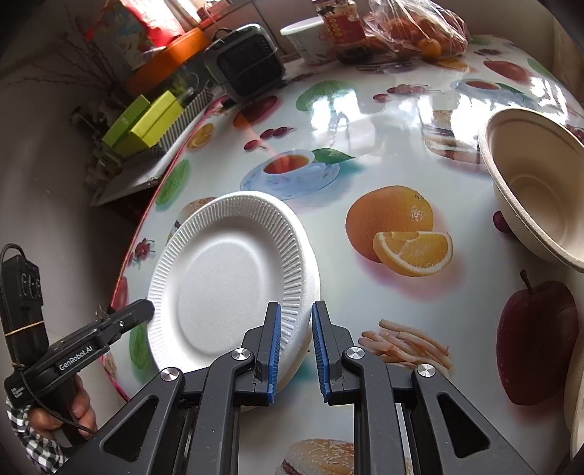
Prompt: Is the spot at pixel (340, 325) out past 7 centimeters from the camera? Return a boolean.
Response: True

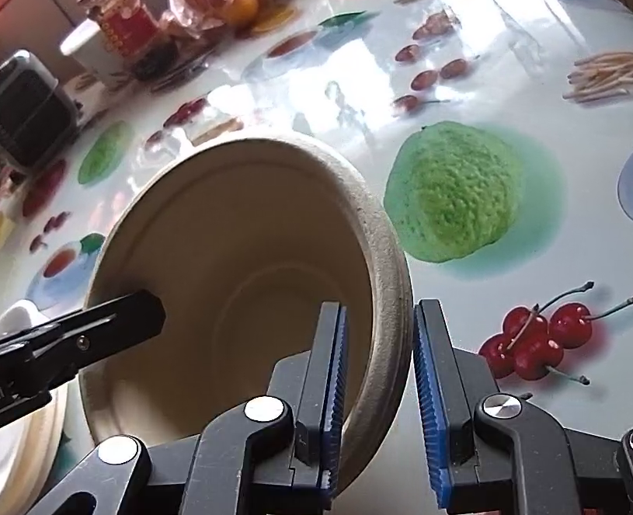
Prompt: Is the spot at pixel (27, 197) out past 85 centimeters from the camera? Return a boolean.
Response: False

